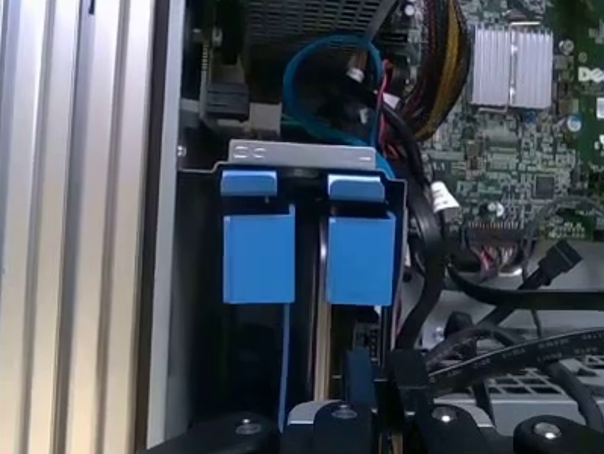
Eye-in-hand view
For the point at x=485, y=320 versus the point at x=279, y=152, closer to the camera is the point at x=279, y=152.
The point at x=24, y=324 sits thirty-three centimetres from the camera.
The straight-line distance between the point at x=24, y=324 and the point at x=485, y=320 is twenty-four centimetres.
